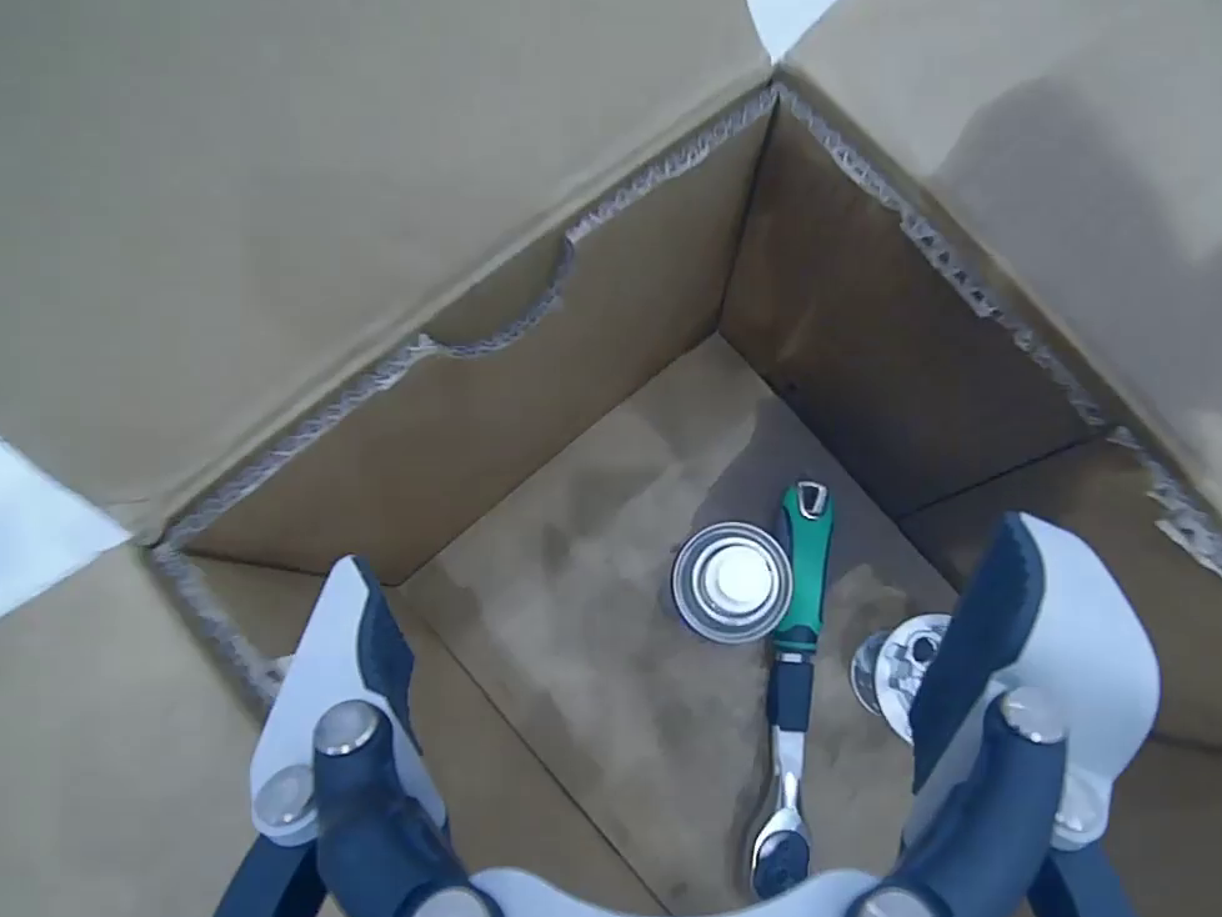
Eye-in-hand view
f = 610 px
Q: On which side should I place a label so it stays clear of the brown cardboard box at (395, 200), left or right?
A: Right
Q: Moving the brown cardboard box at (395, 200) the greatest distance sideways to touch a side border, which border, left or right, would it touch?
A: Right
